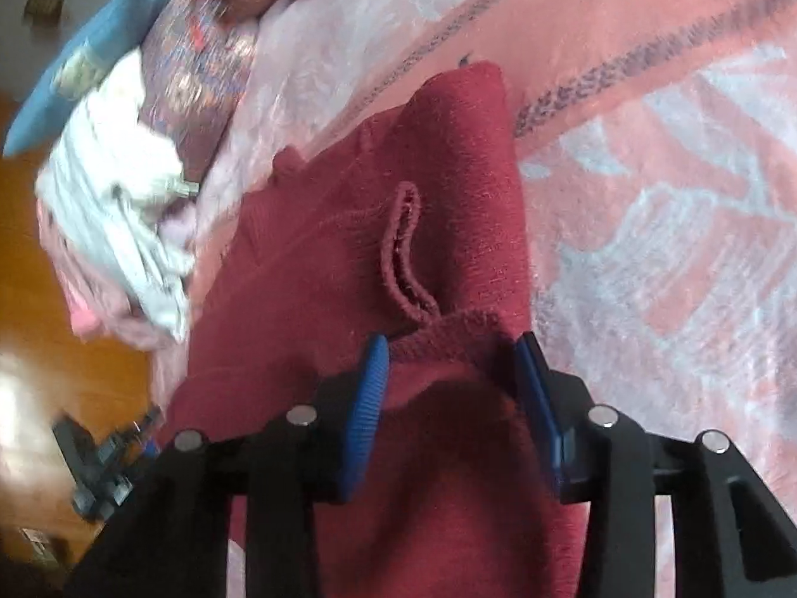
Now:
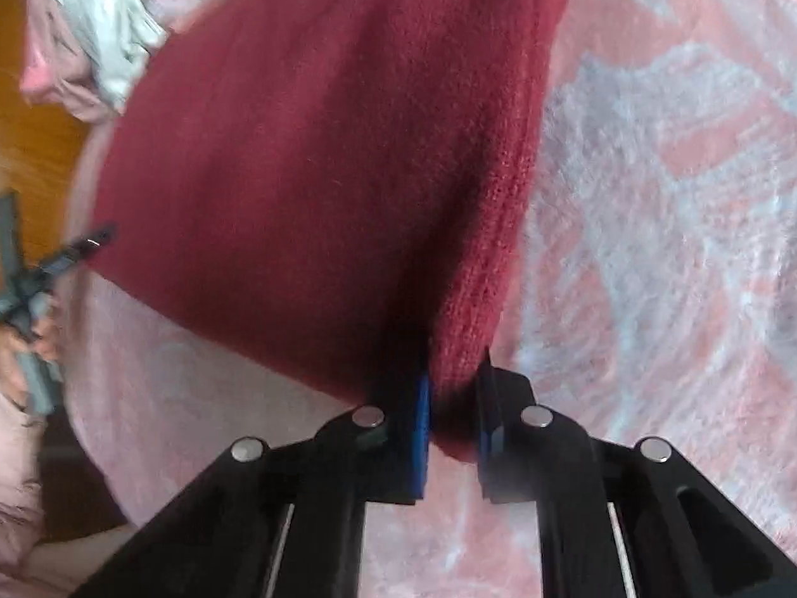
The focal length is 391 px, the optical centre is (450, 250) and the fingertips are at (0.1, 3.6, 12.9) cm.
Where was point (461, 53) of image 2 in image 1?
[451, 277]
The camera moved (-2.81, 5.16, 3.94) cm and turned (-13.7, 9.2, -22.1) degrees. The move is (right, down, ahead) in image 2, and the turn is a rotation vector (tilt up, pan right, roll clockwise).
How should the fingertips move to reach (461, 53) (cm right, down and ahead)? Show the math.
Match in image 1: (451, 277)
Lens distortion: too large to triangulate
Depth by eye ≈ 14.3 cm
Right of the camera ≈ 0.4 cm
Down from the camera ≈ -7.9 cm
From the fingertips = (right, down, depth) - fingertips = (0.4, -7.9, 14.3) - (0.1, 3.6, 12.9) = (0.3, -11.5, 1.4) cm
Is that point where the fingertips would close? no
